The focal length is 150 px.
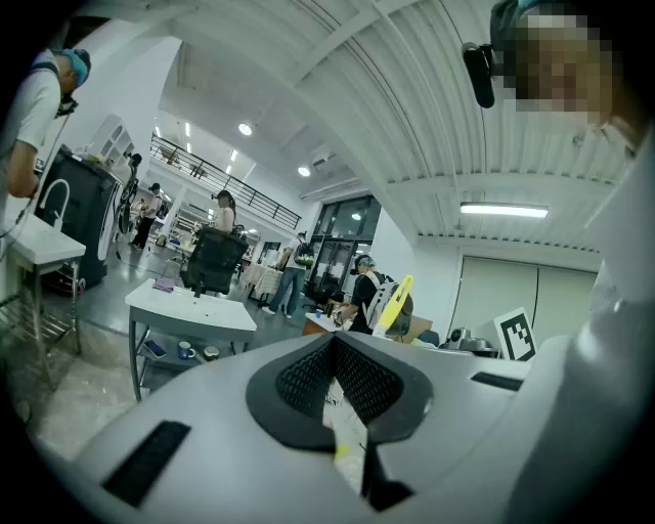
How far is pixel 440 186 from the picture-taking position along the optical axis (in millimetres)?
1685

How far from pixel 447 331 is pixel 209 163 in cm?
882.5

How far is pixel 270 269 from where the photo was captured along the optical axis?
2.61 metres

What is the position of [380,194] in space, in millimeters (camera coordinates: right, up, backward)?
(798, 976, -2205)

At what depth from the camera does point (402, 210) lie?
2624mm

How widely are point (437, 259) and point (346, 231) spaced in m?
3.35

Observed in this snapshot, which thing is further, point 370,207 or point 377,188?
point 370,207

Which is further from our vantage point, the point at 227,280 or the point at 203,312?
the point at 227,280

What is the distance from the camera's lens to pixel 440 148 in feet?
4.24

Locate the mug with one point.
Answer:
[185,349]

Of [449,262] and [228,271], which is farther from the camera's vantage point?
[449,262]

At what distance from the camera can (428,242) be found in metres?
3.33

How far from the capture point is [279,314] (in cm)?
268.5

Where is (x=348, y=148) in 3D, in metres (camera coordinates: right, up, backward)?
(0.235, 1.262, -1.553)

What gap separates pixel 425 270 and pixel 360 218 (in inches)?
119.40

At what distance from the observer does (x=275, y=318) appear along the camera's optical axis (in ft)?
7.92

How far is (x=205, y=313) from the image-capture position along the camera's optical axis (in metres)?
0.73

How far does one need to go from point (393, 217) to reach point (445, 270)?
68.65 inches
